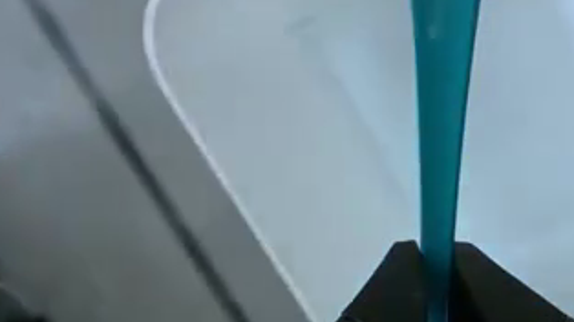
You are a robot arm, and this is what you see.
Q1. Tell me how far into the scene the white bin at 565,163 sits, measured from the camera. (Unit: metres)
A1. 0.204 metres

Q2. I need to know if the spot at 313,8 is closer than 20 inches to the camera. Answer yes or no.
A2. yes

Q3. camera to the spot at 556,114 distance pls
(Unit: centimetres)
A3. 19.9 centimetres

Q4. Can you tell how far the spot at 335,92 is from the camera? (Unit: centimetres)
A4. 23.0 centimetres

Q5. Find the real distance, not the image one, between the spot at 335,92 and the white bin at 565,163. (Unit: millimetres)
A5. 91 millimetres

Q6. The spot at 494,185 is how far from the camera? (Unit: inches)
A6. 8.8 inches

